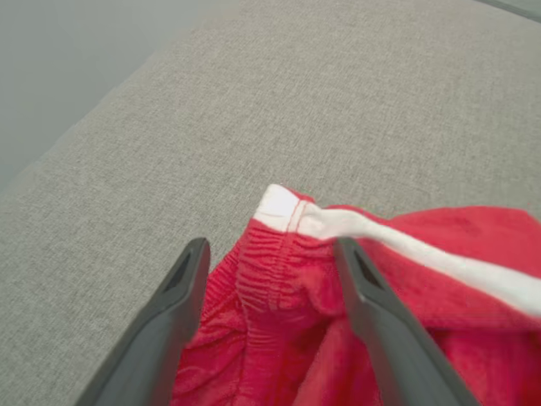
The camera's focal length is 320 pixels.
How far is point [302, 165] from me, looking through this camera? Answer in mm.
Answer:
208 mm
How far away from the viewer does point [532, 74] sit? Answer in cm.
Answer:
24.8 cm
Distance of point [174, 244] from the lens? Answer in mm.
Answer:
171 mm
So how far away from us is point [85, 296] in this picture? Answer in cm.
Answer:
15.4 cm
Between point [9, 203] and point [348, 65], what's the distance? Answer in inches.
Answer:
10.1 in
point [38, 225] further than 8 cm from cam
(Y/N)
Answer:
Y
